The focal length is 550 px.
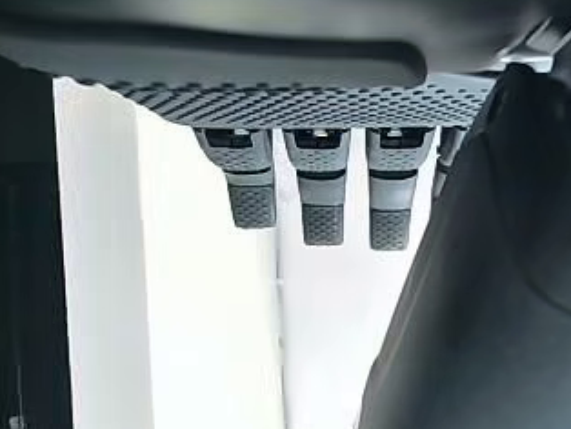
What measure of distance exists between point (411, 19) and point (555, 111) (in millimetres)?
19

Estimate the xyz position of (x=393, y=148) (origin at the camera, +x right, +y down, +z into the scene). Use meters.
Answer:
(0.030, -0.018, 0.148)

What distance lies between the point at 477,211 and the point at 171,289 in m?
0.252

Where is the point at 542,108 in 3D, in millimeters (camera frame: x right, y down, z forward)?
(29, -12, 59)

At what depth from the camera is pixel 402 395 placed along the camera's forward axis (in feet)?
0.259

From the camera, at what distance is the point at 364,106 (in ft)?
0.323

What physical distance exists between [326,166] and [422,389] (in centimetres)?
9.8

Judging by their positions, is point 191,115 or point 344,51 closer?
point 344,51

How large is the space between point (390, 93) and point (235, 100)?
2.6 centimetres

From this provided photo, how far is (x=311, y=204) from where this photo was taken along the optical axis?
7.19 inches

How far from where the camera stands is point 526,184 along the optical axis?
59mm

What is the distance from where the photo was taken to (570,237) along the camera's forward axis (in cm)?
5.5

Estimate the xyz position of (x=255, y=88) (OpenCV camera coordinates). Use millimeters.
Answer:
(-4, -19, 85)

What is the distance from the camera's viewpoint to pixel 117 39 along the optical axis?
0.064 m

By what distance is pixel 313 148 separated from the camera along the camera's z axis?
0.509 ft

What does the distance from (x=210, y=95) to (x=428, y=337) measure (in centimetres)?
5.2

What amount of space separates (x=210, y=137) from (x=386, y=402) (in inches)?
2.82

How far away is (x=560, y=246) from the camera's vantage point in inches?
2.22

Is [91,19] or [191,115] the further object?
[191,115]

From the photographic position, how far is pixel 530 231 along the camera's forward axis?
0.193 feet
